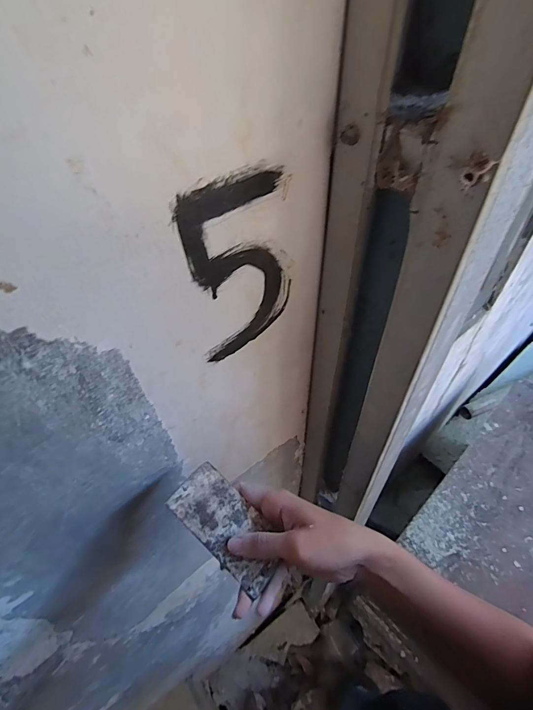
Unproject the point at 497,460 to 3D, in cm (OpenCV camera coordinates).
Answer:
(67.3, 30.7, 104.1)

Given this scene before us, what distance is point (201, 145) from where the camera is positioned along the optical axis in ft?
0.608

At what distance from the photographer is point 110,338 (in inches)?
8.34

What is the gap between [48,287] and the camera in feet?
0.570

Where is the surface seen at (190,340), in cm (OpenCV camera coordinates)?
(-5.5, -1.0, 25.8)

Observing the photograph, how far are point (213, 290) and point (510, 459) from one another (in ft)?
3.778

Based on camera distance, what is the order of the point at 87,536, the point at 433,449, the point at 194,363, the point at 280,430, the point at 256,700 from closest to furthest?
the point at 194,363, the point at 87,536, the point at 280,430, the point at 256,700, the point at 433,449

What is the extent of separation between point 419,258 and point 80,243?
0.200 meters

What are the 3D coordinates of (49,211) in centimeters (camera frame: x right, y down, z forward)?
(-9.5, -6.3, 15.7)

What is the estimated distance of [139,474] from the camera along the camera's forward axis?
306 mm

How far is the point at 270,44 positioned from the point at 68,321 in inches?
6.92

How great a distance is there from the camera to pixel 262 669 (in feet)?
3.859

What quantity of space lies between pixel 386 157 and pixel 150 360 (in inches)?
7.67

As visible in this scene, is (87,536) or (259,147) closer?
(259,147)

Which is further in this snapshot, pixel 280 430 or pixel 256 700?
pixel 256 700

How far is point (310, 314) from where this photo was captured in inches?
13.81

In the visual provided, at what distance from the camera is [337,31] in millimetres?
202

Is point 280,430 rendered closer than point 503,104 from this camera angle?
No

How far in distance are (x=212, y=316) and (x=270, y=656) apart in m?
1.387

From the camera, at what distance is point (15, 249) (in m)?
0.156

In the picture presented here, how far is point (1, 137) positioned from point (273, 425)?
0.357 meters

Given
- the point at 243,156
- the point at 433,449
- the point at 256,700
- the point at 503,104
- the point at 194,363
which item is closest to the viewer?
the point at 503,104

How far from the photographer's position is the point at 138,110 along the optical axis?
157 mm
